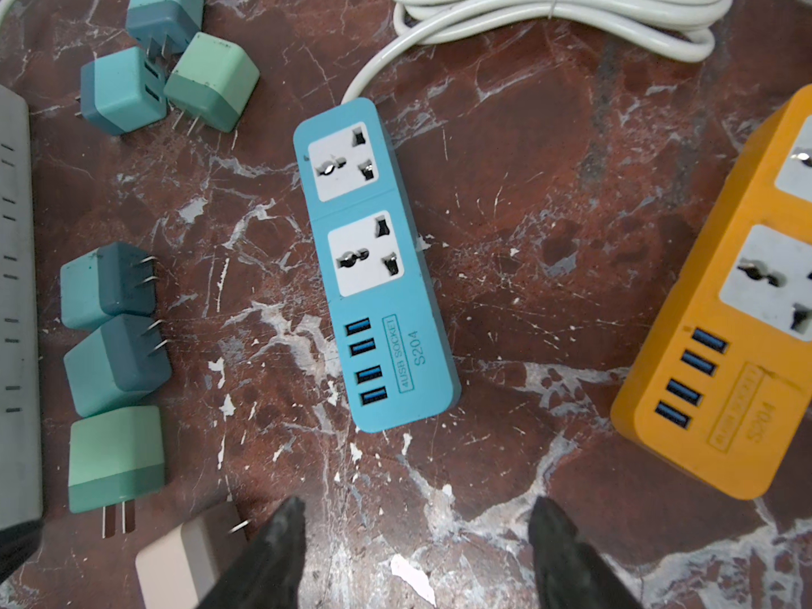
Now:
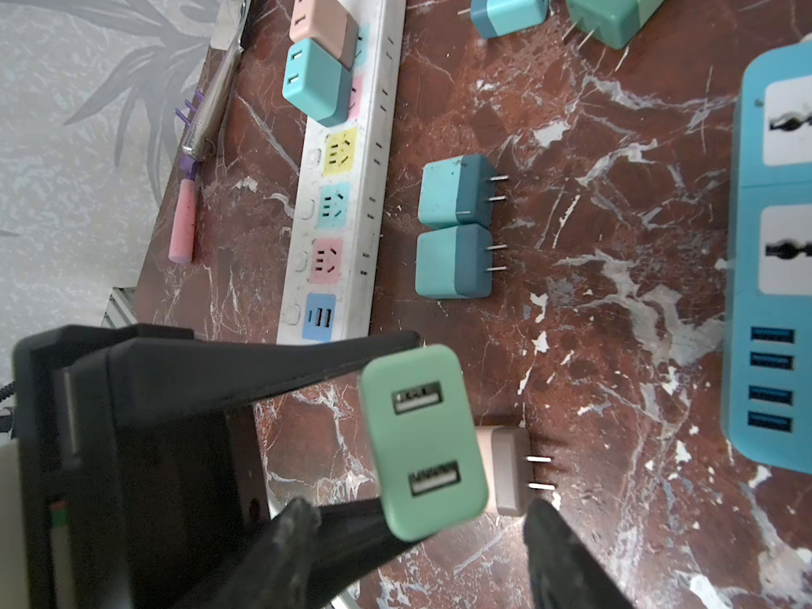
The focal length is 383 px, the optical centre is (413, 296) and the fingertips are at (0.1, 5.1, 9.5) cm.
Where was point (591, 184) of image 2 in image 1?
[235, 246]
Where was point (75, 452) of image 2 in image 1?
out of view
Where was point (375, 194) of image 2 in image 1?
[15, 313]
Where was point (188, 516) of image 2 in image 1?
out of view
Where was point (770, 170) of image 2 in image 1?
[325, 205]
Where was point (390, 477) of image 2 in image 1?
out of view
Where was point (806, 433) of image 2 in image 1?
[395, 393]
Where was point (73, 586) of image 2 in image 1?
out of view
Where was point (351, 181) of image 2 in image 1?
out of view
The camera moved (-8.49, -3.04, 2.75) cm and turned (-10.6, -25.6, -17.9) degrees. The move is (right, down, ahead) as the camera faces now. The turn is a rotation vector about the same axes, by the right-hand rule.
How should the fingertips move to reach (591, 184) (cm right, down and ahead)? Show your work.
Match in image 1: (235, 246)
Lens distortion: small
Corrected for the turn = (235, 246) rotated by (10.6, 25.6, 17.9) degrees = (445, 154)
Shift in x = 445 - 591 = -146 px
Pixels from centre = 445 - 413 = 32 px
Depth = (focal length * move right - pixels from centre * move ahead) / shift = (383 * (-8.49) - 32 * 2.75) / (-146) = (-3251.67 - 88) / (-146) = -3339.67 / (-146) = 22.9 cm
Right of the camera: about 10.6 cm
Down from the camera: about -6.3 cm
From the fingertips = (right, down, depth) - fingertips = (10.6, -6.3, 22.9) - (0.1, 5.1, 9.5) = (10.5, -11.4, 13.4) cm
Is that point where the fingertips would close? no
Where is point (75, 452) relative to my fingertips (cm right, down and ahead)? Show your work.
Match in image 1: out of view, so can't triangulate
Depth: about 9.3 cm
Right of the camera: about -8.3 cm
Down from the camera: about 3.5 cm
From the fingertips = (right, down, depth) - fingertips = (-8.3, 3.5, 9.3) - (0.1, 5.1, 9.5) = (-8.4, -1.6, -0.2) cm
Is that point where the fingertips would close? no
